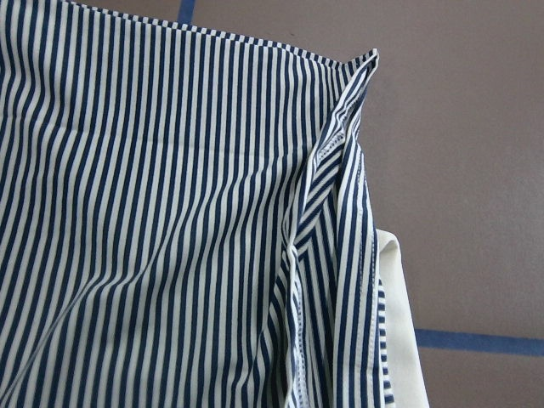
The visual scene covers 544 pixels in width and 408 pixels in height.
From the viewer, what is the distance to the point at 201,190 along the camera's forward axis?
22.6 cm

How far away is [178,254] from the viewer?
0.204m

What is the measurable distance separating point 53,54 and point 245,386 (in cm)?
21.6

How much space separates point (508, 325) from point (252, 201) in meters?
0.173

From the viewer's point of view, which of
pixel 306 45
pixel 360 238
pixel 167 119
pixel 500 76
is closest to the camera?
pixel 360 238

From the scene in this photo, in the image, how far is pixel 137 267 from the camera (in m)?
0.204

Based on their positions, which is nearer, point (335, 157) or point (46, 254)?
point (46, 254)

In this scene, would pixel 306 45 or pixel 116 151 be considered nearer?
pixel 116 151

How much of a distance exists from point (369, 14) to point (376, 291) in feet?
0.734

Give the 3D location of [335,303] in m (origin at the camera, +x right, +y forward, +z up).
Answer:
(0.032, 0.203, -0.052)

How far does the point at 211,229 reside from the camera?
21.2 centimetres

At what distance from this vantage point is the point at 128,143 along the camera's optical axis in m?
0.232

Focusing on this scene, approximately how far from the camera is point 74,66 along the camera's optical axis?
23.6 centimetres

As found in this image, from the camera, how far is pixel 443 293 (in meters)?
0.239

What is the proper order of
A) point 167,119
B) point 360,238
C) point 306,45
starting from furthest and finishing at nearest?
point 306,45, point 167,119, point 360,238

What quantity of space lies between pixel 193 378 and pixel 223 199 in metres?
0.093

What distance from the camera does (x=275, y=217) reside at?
22.4cm

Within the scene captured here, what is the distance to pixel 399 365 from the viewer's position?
0.210 meters

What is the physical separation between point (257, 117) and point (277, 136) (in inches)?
0.70

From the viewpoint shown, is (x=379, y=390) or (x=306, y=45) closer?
(x=379, y=390)

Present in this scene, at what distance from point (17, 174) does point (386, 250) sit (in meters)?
0.211

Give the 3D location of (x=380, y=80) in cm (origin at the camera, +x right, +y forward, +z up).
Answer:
(7.9, 29.1, 9.1)

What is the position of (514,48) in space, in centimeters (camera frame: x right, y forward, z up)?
(20.2, 32.8, 12.9)
